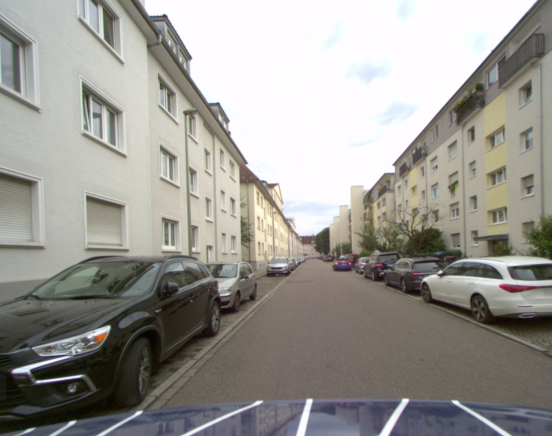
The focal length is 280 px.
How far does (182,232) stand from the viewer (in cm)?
1461

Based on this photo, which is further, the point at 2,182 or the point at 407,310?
the point at 407,310

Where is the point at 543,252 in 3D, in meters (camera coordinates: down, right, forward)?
(1.33, 10.95, 10.25)

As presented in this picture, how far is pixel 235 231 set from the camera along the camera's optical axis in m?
24.2

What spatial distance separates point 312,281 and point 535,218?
13704mm

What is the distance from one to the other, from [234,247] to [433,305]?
18.4 m

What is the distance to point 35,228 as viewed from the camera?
7.09m

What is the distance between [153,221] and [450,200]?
24.8 metres

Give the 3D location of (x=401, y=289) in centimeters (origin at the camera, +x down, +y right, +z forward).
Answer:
(296, 533, 1109)

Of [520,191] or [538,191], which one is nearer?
[538,191]

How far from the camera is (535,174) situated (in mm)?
15053

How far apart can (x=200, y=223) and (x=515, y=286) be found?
1494 cm

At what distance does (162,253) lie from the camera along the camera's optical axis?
12451 millimetres

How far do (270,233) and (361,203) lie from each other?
2540 centimetres

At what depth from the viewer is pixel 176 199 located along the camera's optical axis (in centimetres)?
1429

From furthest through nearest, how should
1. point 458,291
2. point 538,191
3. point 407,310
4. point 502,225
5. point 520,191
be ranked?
1. point 502,225
2. point 520,191
3. point 538,191
4. point 407,310
5. point 458,291

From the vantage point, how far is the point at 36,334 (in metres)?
2.78

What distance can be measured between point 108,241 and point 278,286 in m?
9.06

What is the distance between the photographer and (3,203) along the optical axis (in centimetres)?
668

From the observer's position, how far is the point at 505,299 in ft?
16.4

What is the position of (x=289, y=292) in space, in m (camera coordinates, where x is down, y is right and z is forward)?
(3.53, 0.68, 13.11)

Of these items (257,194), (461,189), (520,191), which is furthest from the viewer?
(257,194)

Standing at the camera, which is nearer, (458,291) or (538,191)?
(458,291)
